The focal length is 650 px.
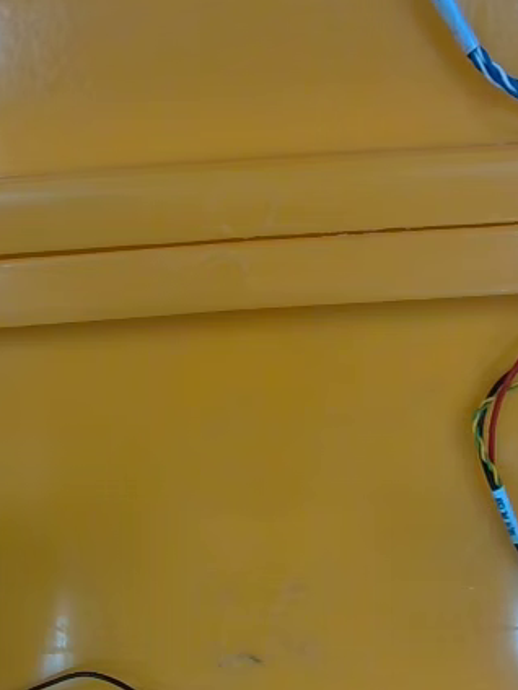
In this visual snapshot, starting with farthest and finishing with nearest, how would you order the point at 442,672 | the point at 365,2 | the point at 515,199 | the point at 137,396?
the point at 442,672 → the point at 137,396 → the point at 365,2 → the point at 515,199

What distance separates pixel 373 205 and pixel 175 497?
129 millimetres

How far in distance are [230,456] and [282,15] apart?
136mm

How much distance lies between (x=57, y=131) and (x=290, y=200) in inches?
3.72

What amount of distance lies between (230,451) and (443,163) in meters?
0.12

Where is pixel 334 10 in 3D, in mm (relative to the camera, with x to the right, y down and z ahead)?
(21, -94, 190)

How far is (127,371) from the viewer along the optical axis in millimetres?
214

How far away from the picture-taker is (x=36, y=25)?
19.2 centimetres

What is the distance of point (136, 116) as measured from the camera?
197 mm

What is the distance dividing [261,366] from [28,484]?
9.2 centimetres

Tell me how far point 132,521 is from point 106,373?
0.180ft

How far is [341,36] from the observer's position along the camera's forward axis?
192 mm

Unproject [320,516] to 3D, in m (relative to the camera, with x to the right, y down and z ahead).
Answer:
(0.022, 0.061, 0.225)

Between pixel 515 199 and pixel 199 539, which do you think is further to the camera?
pixel 199 539

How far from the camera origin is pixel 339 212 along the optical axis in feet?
0.46

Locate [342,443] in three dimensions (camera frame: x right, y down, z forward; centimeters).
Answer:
(2.9, 3.4, 21.9)

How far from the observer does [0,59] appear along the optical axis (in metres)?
0.19

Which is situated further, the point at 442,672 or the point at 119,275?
the point at 442,672

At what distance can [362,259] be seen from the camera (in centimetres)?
14.3

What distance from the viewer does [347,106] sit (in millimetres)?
196

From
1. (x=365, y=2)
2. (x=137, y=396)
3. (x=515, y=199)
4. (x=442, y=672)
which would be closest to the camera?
(x=515, y=199)

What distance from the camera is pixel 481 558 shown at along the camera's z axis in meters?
0.23

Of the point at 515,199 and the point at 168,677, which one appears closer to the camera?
the point at 515,199
